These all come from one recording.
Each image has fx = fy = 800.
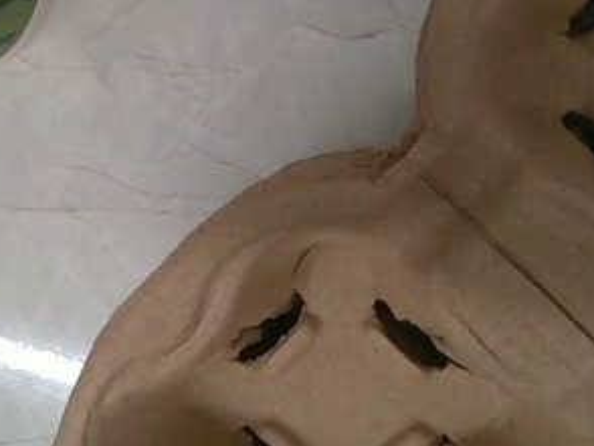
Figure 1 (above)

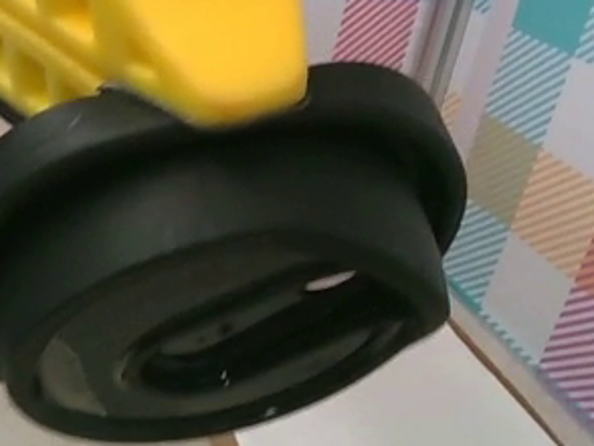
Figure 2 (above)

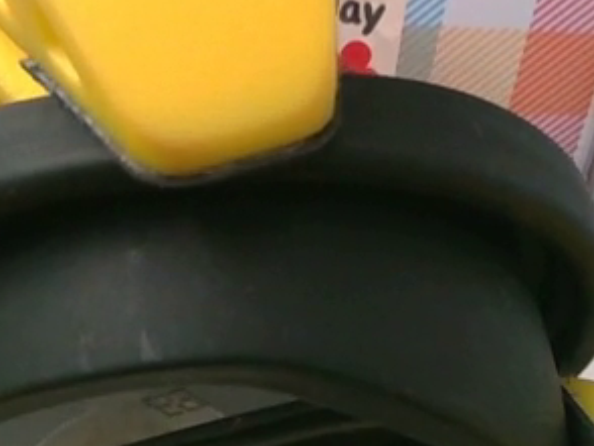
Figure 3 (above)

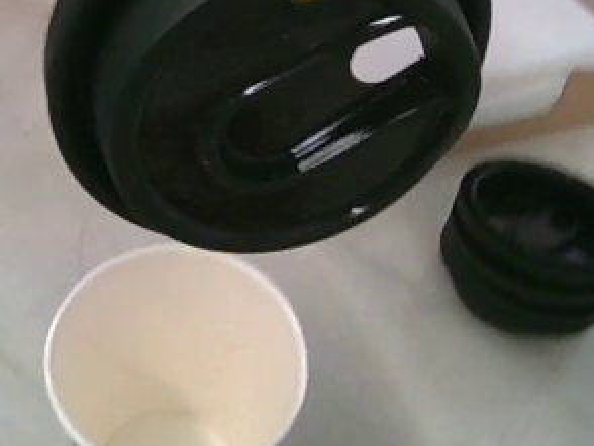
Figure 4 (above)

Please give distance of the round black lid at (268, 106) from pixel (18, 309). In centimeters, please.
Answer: 29.0 centimeters
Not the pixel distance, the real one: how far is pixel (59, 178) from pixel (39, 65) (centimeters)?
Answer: 10.6 centimeters
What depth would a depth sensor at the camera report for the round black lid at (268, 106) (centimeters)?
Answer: 14.3 centimeters
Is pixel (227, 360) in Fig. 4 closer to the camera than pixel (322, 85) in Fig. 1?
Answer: no
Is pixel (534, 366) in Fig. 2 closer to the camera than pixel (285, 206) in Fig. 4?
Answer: no
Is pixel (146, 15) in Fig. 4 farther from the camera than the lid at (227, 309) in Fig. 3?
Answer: yes
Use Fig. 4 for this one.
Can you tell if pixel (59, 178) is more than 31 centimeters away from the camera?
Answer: yes
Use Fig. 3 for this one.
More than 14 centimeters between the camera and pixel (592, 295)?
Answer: no
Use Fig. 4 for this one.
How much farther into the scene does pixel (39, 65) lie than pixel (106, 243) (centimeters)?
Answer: 8.4 centimeters
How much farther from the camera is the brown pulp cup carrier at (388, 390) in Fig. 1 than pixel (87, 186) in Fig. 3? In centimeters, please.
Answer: 13.5 centimeters
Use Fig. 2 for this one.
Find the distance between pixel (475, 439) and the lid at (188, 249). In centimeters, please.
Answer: 46.4 centimeters
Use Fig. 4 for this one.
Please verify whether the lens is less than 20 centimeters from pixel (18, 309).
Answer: no
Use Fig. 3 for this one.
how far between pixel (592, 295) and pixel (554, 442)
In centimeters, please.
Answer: 1.4 centimeters
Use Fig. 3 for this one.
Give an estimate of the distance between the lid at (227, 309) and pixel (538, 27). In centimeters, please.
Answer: 75.5 centimeters
